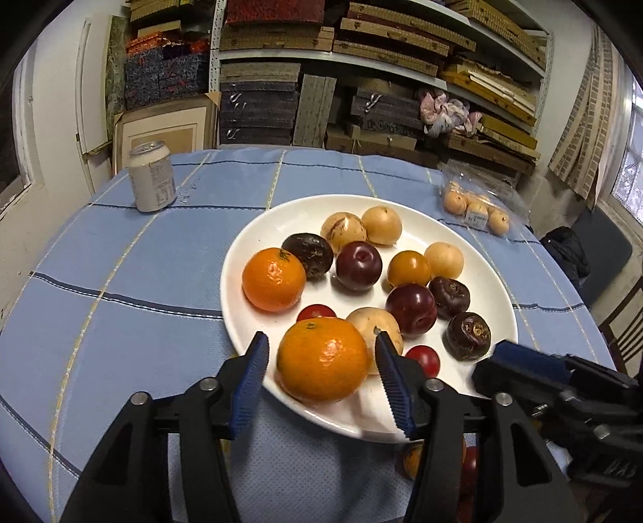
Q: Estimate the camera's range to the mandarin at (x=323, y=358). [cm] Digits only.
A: 10.5
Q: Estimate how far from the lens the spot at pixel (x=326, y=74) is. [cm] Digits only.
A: 93.3
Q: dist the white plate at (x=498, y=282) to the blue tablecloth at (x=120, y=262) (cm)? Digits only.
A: 40.4
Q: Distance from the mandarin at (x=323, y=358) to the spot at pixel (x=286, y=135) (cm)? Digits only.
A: 126.5
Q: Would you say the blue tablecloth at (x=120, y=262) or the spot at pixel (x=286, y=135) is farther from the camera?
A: spot at pixel (x=286, y=135)
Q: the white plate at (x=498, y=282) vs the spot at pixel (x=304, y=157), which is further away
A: spot at pixel (x=304, y=157)
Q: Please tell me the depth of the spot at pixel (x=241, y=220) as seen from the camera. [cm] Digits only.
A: 28.1
